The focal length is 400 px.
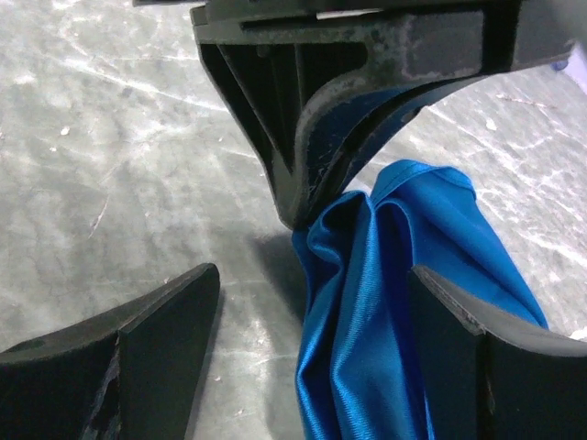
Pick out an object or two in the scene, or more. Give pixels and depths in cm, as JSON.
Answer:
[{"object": "cloth", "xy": [365, 330], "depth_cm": 13.5}]

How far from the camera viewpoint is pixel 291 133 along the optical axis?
13.3 centimetres

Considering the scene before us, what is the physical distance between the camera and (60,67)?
202 millimetres

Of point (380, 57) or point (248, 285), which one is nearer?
point (380, 57)

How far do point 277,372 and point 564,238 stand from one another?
0.244 m

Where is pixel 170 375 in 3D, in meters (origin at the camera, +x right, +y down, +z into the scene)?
(-0.031, 0.039, 0.104)

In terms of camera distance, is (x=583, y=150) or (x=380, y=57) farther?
(x=583, y=150)

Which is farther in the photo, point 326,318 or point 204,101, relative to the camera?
point 204,101

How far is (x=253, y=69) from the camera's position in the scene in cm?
12.6

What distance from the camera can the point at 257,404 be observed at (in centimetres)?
14.3

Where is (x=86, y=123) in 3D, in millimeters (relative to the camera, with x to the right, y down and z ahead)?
(-93, -44, 188)

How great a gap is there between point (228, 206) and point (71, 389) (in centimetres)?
12.7

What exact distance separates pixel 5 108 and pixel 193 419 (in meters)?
0.150

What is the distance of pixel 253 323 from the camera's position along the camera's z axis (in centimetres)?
16.0

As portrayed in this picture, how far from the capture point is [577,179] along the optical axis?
33.9cm

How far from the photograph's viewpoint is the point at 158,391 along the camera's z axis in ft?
0.316

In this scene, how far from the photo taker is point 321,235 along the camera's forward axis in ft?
0.486

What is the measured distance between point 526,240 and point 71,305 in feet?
0.856
